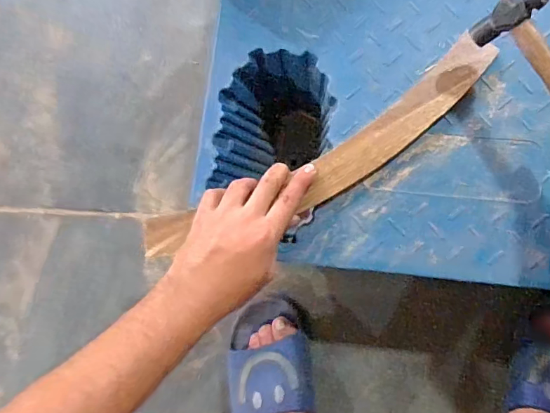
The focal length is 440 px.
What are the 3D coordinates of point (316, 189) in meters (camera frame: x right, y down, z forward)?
(0.049, -0.019, 0.486)

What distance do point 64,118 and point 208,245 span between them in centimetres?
40.9

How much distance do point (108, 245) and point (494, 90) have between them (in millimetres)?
579

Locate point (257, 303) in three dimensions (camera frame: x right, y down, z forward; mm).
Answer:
(-19, 131, 625)

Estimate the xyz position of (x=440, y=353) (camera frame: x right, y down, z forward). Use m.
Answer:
(0.233, 0.205, 0.592)

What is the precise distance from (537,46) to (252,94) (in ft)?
1.09

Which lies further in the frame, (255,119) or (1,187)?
(1,187)

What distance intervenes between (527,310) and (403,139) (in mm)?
304

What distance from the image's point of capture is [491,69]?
45.2 cm

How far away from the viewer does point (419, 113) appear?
1.509 ft

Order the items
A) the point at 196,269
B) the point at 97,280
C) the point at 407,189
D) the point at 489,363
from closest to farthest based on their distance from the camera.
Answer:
1. the point at 196,269
2. the point at 407,189
3. the point at 489,363
4. the point at 97,280

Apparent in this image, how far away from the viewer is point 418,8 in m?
0.48

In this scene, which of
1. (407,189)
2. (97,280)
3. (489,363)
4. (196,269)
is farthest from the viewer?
(97,280)

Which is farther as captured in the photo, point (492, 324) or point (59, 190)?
point (59, 190)

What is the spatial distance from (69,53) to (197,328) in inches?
20.71

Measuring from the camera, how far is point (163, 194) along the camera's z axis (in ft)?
2.39

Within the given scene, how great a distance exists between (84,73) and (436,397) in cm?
69.9

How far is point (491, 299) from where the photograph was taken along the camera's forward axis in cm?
57.5

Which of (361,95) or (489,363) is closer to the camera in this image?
(361,95)

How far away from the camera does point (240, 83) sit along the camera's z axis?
545 millimetres

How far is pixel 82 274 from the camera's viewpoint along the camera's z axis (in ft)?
2.36

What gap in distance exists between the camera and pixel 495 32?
388 millimetres

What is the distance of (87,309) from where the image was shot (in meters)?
0.73
